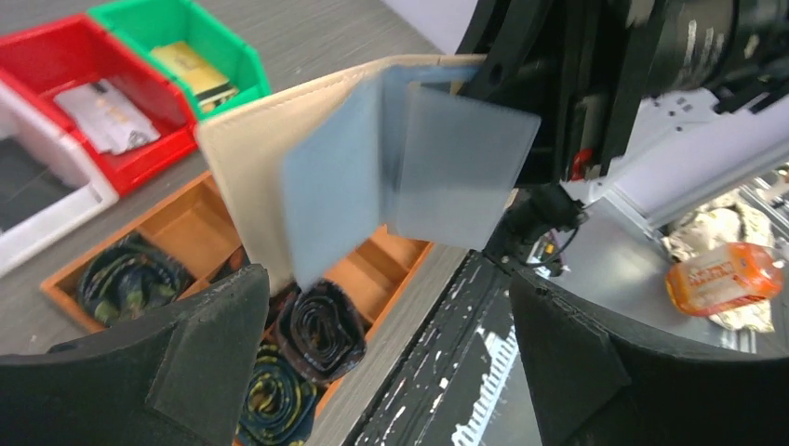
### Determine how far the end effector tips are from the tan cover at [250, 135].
roughly 69mm

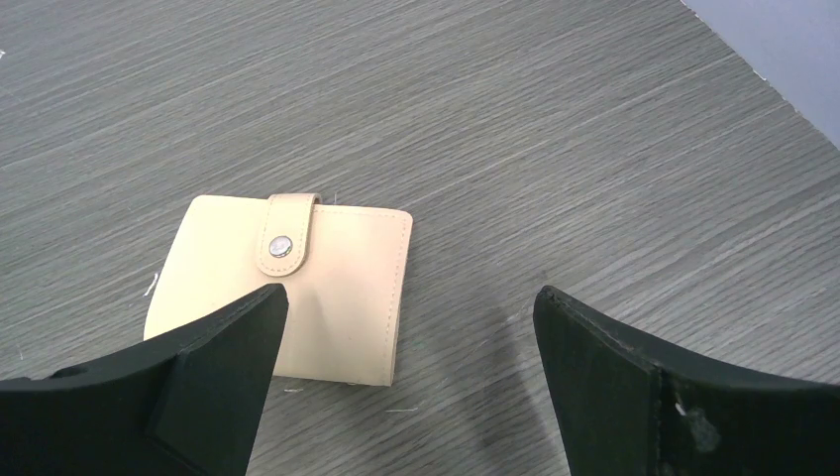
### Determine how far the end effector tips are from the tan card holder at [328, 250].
roughly 47mm

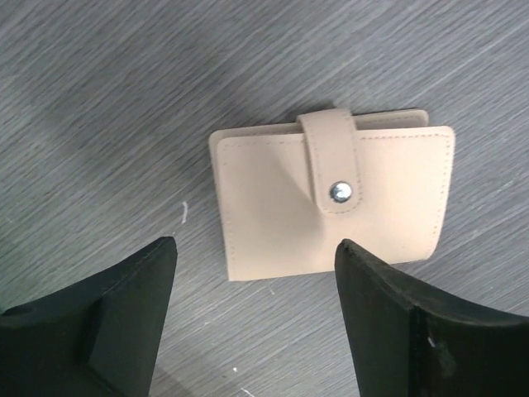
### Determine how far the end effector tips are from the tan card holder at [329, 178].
roughly 43mm

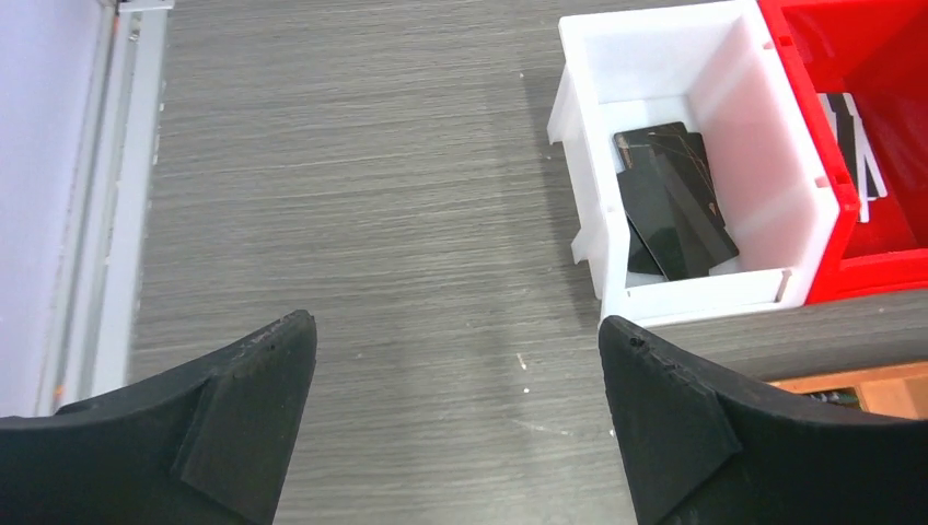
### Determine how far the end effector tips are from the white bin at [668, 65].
roughly 264mm

